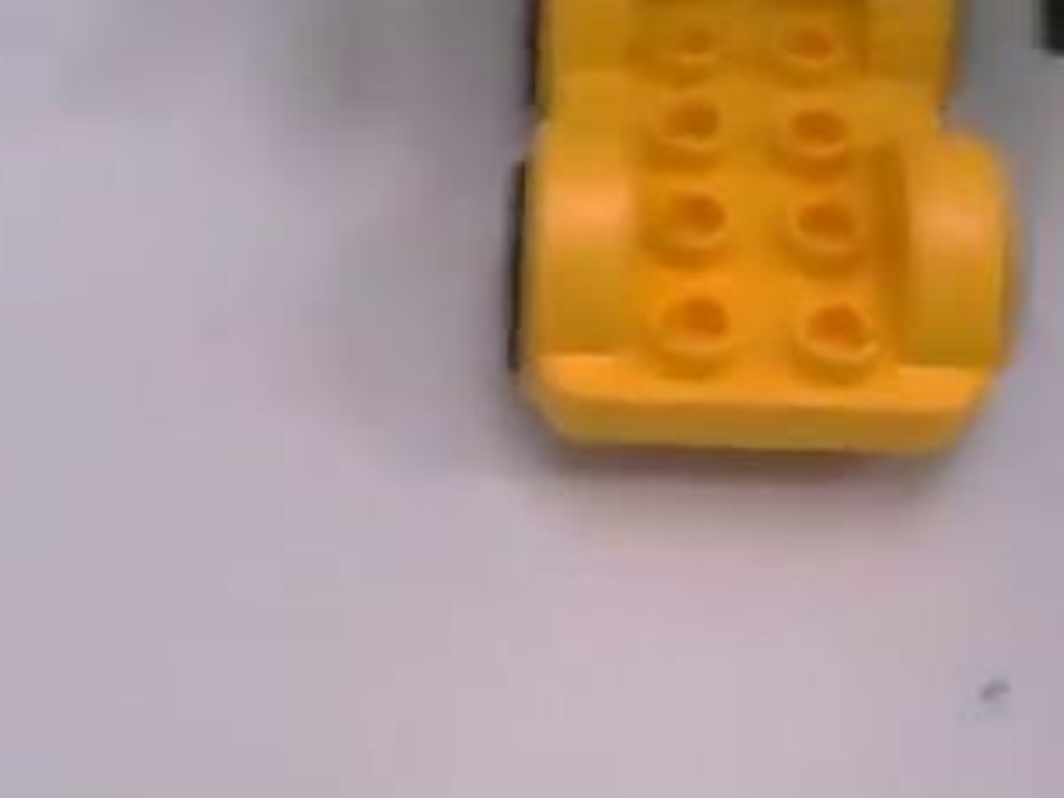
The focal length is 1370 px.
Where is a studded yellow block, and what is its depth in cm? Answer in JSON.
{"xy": [761, 253], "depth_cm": 16.7}
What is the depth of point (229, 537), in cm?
16.5
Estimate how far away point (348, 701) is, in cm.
15.4
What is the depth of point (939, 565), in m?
0.17
